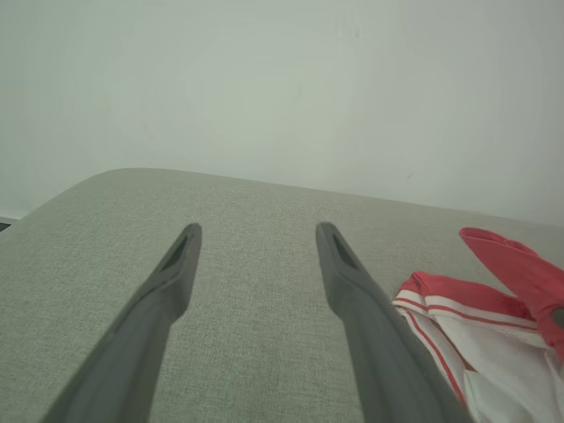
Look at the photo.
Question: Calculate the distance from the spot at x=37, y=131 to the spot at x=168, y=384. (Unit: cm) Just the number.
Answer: 72.8

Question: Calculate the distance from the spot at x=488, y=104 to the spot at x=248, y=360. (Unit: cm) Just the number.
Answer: 66.0

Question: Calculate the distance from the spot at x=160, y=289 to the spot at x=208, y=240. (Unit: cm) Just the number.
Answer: 23.7

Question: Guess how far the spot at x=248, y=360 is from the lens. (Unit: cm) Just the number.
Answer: 20.1

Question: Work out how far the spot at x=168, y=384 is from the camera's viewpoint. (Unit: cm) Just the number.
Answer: 17.7

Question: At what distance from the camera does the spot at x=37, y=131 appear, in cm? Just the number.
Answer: 61.1

